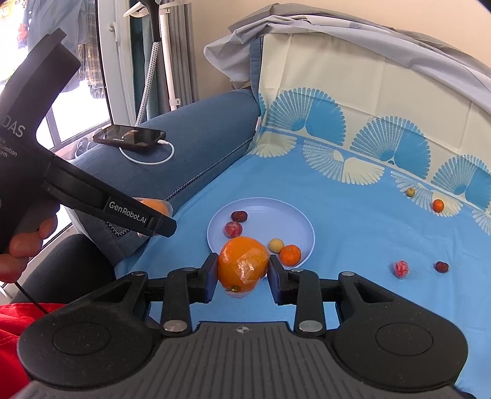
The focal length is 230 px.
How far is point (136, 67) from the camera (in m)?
0.81
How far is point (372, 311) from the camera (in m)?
0.06
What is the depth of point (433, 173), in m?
0.54
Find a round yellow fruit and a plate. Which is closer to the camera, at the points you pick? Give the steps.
Round yellow fruit: pixel (275, 245), depth ≈ 39.9 cm
Plate: pixel (272, 218), depth ≈ 47.3 cm
Comparison: 39.9 < 47.3
Answer: round yellow fruit
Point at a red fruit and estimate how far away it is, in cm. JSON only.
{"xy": [232, 229], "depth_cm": 42.5}
